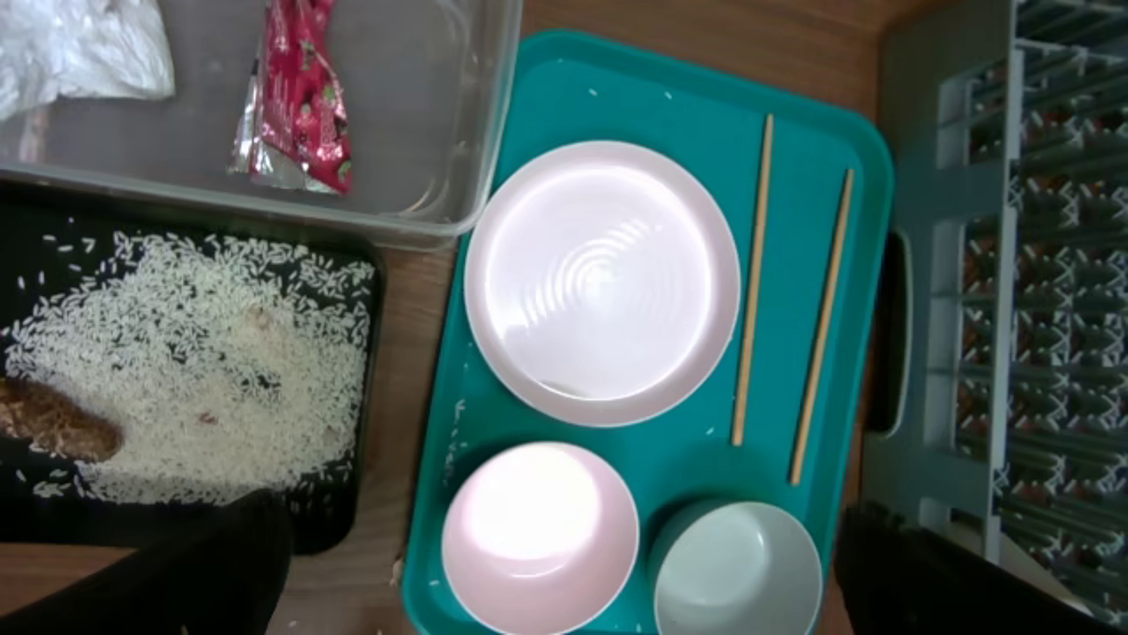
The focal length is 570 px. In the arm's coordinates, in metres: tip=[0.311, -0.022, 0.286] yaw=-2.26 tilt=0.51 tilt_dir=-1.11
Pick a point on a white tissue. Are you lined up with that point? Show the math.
White tissue: pixel (83, 46)
Going straight down, the gripper lands at: (466, 372)
Offset right in the picture ~ -0.204 m
Offset up in the picture ~ 0.175 m
Picture right, in the arm's axes = (cos(yaw), sin(yaw)) = (cos(-2.26), sin(-2.26)) = (-0.636, -0.772)
Picture up, in the arm's axes = (-sin(yaw), cos(yaw)) = (0.772, -0.636)
Move = offset right * picture right + offset up * picture up = -0.204 * (-0.636, -0.772) + 0.175 * (0.772, -0.636) = (0.265, 0.046) m
Target = tip + move = (0.311, -0.022) + (0.265, 0.046) = (0.576, 0.024) m
Distance to move = sqrt(0.265**2 + 0.046**2) = 0.269 m
Lined up (within 0.02 m)? 0.269 >= 0.02, so no
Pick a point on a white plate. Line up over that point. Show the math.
White plate: pixel (605, 265)
Going straight down, the gripper lands at: (466, 372)
Offset right in the picture ~ 0.092 m
Offset up in the picture ~ 0.073 m
Picture right, in the arm's axes = (cos(yaw), sin(yaw)) = (cos(-2.26), sin(-2.26)) = (-0.636, -0.772)
Picture up, in the arm's axes = (-sin(yaw), cos(yaw)) = (0.772, -0.636)
Move = offset right * picture right + offset up * picture up = 0.092 * (-0.636, -0.772) + 0.073 * (0.772, -0.636) = (-0.002, -0.117) m
Target = tip + move = (0.311, -0.022) + (-0.002, -0.117) = (0.309, -0.139) m
Distance to move = sqrt((-0.002)**2 + (-0.117)**2) = 0.117 m
Already lined up (within 0.02 m)? 0.117 >= 0.02, so no
